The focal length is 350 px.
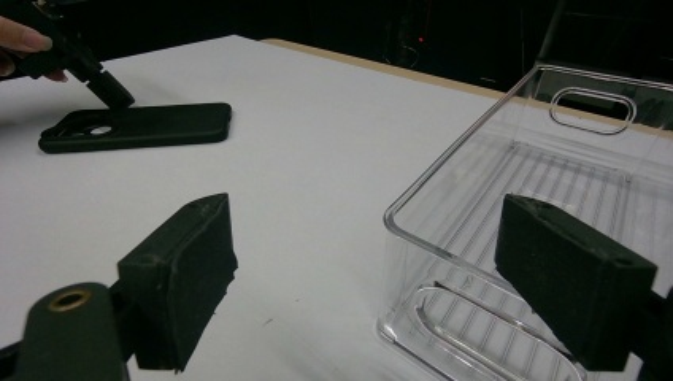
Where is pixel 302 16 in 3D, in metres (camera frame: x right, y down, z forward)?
(-0.151, -0.786, 1.559)

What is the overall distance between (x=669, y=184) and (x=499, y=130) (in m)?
0.15

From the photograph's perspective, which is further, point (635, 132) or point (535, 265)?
point (635, 132)

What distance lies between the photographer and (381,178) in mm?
282

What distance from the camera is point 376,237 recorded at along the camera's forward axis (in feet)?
0.74

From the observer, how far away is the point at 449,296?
124 millimetres

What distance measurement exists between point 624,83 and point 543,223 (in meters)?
0.26

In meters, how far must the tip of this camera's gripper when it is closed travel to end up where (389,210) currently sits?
0.02

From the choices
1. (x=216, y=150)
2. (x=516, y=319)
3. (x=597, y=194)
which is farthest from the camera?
(x=216, y=150)

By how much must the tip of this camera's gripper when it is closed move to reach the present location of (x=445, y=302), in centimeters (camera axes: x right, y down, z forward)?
(3.3, 3.6, 1.8)

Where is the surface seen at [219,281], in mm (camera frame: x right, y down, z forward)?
(-27, 21, 80)

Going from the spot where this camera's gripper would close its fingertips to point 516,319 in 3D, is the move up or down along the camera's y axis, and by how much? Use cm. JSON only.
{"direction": "down", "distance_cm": 3.5}

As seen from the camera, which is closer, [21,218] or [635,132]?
[21,218]

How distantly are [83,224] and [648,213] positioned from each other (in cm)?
39.7

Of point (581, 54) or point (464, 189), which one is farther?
point (581, 54)

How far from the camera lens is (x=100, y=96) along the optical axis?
0.35m

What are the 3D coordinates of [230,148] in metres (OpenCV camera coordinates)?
(-0.097, -0.038, 0.319)

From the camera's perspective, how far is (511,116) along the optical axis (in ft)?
0.89

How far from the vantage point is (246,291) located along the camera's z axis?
0.627ft

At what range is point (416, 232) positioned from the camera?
0.17 metres

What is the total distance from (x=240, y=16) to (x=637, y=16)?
158.8 centimetres

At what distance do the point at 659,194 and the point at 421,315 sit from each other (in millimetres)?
253

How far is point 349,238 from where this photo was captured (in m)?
0.23

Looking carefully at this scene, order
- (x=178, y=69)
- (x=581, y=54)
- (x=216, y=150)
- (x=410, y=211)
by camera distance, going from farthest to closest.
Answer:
(x=581, y=54) > (x=178, y=69) > (x=216, y=150) > (x=410, y=211)

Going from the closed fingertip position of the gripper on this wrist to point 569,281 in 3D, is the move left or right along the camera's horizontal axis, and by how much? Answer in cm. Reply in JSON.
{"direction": "right", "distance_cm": 4.0}

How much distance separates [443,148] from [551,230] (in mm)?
256

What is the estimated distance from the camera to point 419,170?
0.956 feet
